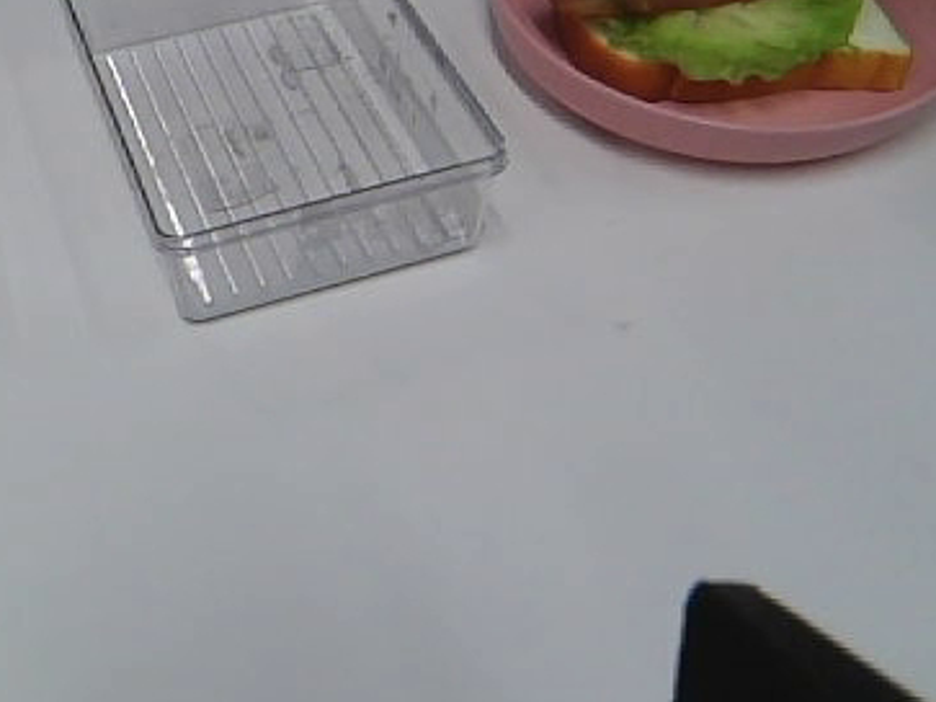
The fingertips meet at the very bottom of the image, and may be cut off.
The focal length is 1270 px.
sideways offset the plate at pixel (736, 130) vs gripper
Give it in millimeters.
178 right
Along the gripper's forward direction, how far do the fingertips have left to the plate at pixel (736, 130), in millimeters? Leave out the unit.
390
